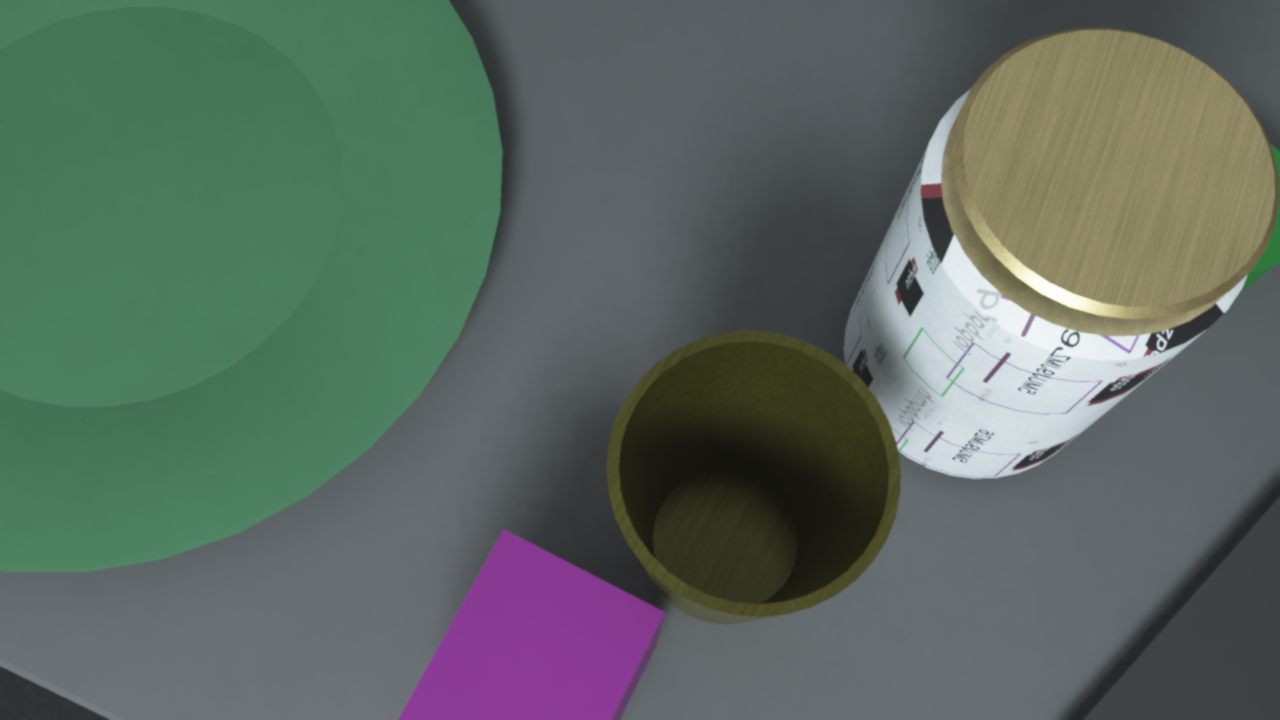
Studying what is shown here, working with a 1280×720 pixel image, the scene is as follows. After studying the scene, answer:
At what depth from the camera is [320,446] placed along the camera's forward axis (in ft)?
1.29

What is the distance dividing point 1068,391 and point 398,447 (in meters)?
0.20

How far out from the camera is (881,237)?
436 mm

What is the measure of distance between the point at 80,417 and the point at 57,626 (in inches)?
2.54

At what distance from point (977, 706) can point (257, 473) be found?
0.750ft

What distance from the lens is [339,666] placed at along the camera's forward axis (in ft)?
1.26

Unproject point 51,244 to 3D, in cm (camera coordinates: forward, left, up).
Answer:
(42.4, 19.5, 3.8)

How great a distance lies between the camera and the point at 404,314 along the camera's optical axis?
40.9 cm

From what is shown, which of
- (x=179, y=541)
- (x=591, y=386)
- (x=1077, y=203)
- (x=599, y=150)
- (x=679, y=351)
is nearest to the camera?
(x=1077, y=203)

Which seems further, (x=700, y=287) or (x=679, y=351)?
(x=700, y=287)

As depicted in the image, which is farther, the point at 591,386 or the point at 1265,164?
the point at 591,386

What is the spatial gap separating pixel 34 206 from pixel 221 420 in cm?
10.5

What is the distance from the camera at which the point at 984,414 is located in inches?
13.65

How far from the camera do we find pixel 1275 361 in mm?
423

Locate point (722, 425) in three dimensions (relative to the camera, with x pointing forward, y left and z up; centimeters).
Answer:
(37.2, -2.4, -1.9)

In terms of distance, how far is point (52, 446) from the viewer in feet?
1.30

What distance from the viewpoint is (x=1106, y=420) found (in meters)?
0.41

